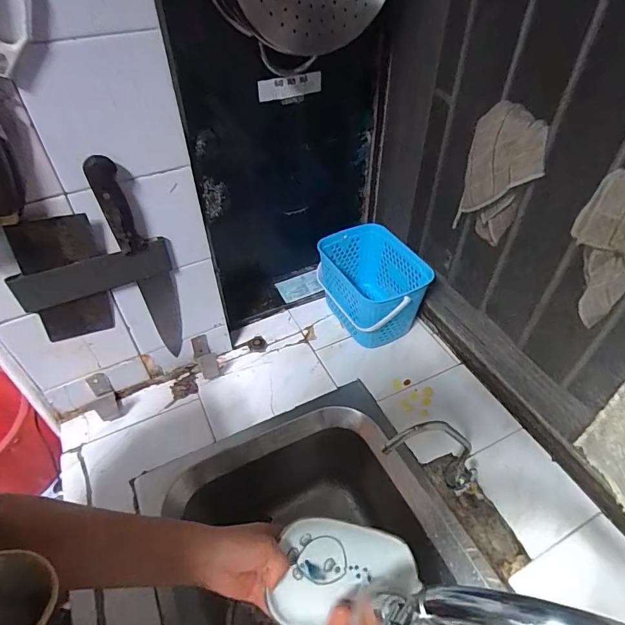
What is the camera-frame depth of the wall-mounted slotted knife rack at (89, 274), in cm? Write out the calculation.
Edge pixels: (15, 297), (173, 255)
True span parallel to the image plane ≈ 22.2 cm
Apparent span = √((173 − 15)² + (297 − 255)²) = 163 px
Focal length ≈ 430 px
Distance = focal length × true span / apparent span = 430 × 22.2 / 163 = 58.6 cm
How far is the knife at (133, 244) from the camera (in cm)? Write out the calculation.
Edge pixels: (89, 156), (180, 351)
True span parallel to the image plane ≈ 30.6 cm
Apparent span = √((180 − 89)² + (351 − 156)²) = 215 px
Distance = focal length × true span / apparent span = 430 × 30.6 / 215 = 61.2 cm
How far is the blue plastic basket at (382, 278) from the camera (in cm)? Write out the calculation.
Edge pixels: (374, 223), (374, 348)
True span parallel to the image plane ≈ 23.8 cm
Apparent span = 348 − 223 = 125 px
Distance = focal length × true span / apparent span = 430 × 23.8 / 125 = 81.9 cm
